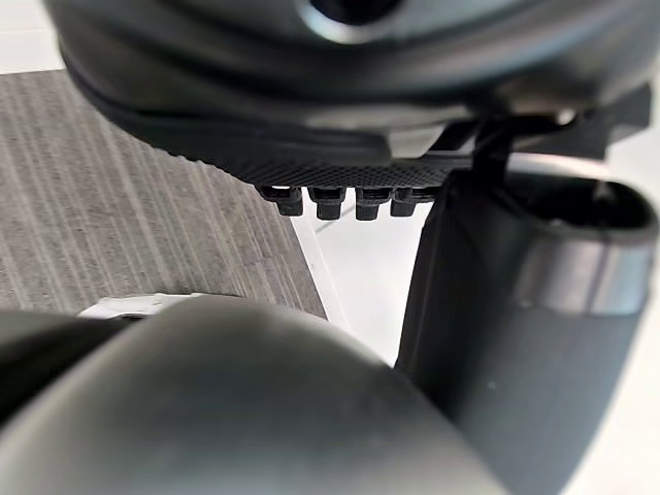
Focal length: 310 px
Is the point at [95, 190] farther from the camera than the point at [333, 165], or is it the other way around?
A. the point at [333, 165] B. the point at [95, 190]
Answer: B. the point at [95, 190]
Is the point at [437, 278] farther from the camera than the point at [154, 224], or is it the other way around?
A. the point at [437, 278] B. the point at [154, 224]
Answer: B. the point at [154, 224]
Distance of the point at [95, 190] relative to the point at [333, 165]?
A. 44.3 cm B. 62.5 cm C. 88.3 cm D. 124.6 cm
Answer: B. 62.5 cm
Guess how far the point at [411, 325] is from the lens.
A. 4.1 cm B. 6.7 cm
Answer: B. 6.7 cm
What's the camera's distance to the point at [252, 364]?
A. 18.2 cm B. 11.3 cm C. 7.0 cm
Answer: C. 7.0 cm
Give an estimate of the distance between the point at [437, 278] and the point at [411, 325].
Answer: 1.5 cm
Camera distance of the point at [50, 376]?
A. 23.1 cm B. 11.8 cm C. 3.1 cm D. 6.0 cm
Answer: D. 6.0 cm
